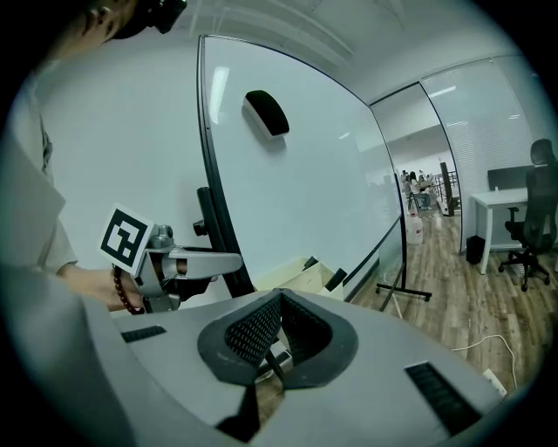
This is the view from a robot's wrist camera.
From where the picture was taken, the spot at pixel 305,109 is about 13.2 inches away.
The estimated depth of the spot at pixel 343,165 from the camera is 16.6 inches.
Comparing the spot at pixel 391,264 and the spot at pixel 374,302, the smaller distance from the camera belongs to the spot at pixel 374,302.
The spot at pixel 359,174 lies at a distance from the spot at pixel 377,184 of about 7.6 inches.
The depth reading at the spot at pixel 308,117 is 13.4 inches.
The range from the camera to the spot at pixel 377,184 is 22.6 inches.
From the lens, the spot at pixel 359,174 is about 18.9 inches away.
